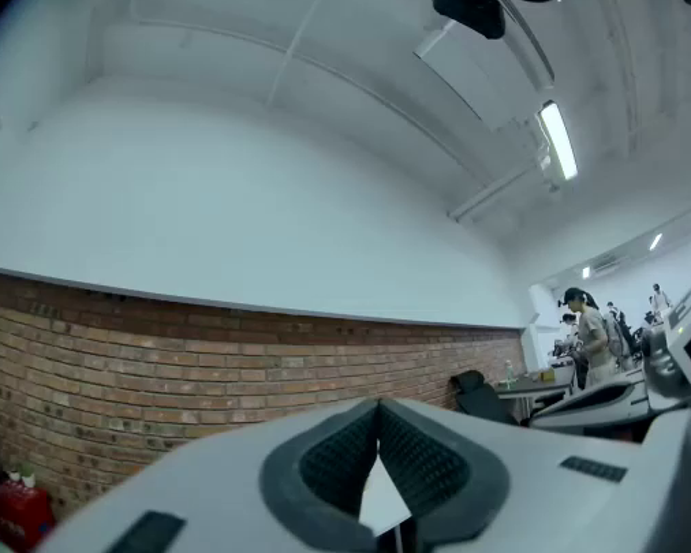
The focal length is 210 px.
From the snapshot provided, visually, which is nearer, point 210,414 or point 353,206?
point 210,414

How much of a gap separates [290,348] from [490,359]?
202.1cm

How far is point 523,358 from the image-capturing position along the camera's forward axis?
221.8cm

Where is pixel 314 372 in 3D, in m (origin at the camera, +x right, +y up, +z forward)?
(-0.159, -0.463, 0.943)

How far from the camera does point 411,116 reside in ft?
5.042

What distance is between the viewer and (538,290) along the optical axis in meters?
2.794

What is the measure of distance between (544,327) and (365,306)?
3636 millimetres

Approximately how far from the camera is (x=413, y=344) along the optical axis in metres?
1.303

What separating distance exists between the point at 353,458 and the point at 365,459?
0.041 feet

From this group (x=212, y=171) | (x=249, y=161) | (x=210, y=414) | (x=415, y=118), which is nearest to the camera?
(x=210, y=414)

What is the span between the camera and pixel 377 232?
1.382 meters

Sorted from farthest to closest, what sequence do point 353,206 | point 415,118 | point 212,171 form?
point 415,118 → point 353,206 → point 212,171

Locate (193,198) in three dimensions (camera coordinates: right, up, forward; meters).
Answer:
(-0.713, 0.373, 0.856)

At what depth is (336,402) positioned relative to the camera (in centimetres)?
91.8

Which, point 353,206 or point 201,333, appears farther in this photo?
point 353,206

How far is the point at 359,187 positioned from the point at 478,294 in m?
1.526

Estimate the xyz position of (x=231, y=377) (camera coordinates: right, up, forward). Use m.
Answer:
(-0.496, -0.413, 0.771)

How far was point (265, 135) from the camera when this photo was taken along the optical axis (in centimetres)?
124.2

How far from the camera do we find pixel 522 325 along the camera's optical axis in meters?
2.264

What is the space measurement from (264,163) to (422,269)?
1271 millimetres

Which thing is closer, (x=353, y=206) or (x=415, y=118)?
(x=353, y=206)

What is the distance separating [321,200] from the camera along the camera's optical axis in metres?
1.251

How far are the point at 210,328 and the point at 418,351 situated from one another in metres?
1.232
